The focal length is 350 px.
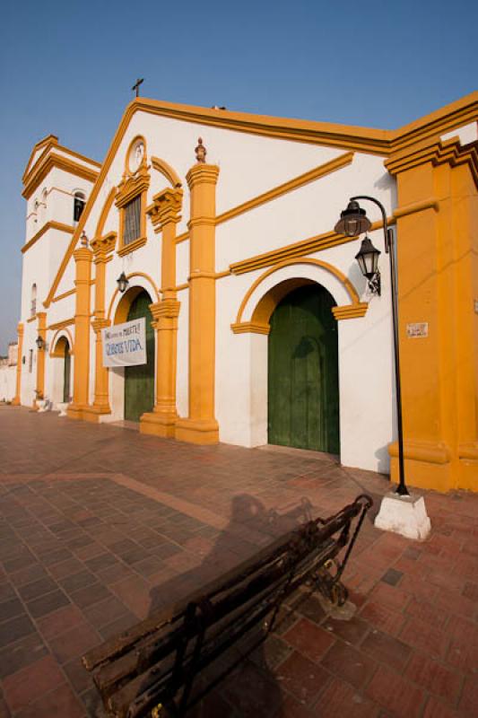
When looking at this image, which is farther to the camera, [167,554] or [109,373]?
[109,373]

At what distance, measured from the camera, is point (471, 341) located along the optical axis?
4770mm

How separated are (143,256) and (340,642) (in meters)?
10.3

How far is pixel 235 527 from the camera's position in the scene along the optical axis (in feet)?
11.7

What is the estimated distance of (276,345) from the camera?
7.72 meters

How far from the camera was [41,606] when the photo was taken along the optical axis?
7.84 feet

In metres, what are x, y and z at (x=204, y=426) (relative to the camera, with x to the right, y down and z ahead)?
(-0.76, 1.51, 7.75)

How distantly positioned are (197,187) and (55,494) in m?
7.18

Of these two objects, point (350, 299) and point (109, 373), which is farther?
point (109, 373)

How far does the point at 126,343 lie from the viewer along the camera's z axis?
1055 cm

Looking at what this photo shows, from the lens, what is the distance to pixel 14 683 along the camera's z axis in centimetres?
179

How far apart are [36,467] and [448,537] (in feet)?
20.3

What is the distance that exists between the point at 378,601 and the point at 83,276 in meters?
13.7

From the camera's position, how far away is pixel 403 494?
346 centimetres

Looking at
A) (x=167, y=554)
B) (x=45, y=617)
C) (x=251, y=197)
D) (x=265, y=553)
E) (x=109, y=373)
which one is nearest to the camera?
(x=265, y=553)

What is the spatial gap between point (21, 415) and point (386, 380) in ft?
47.2

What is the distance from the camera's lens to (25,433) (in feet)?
31.7

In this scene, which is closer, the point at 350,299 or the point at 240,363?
the point at 350,299

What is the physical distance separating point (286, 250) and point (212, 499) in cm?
466

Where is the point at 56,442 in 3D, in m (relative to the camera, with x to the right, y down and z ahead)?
(-4.39, 2.00, 8.39)

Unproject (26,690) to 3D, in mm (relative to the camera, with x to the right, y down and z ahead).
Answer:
(-1066, 1662, 1744)

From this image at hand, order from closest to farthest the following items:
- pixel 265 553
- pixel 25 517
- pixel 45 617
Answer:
pixel 265 553 < pixel 45 617 < pixel 25 517

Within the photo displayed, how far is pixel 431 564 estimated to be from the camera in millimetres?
2848
